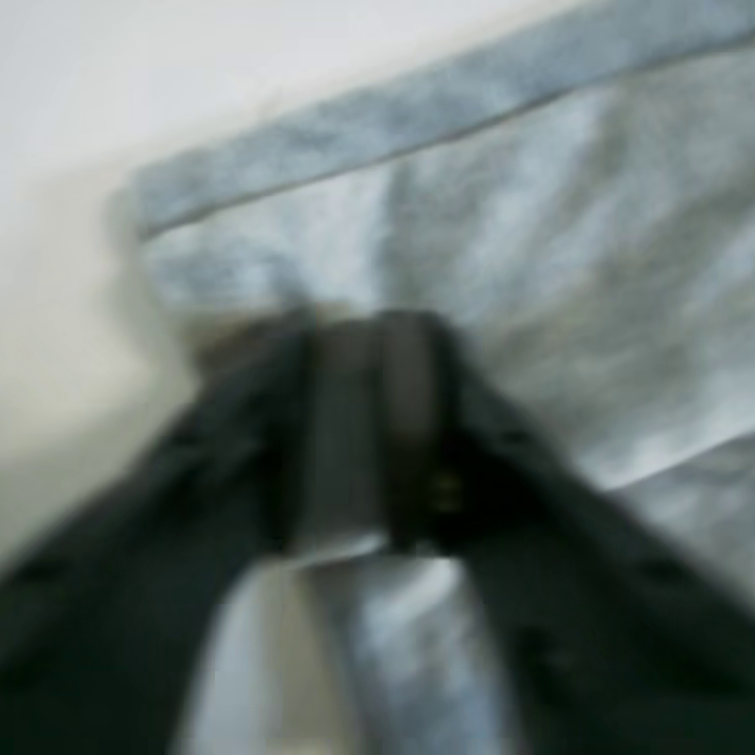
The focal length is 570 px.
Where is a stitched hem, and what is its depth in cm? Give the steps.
Position in the image: (466, 94)
Edges: (489, 43), (512, 114)
Apparent size = sqrt((512 - 489)**2 + (114 - 43)**2) = 75 px
Real size ~ 1.5 cm
Depth = focal length * real size / apparent size = 570 * 1.5 / 75 = 11.4 cm
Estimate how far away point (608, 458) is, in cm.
11.3
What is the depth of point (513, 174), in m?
0.122
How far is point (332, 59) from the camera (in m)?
0.119
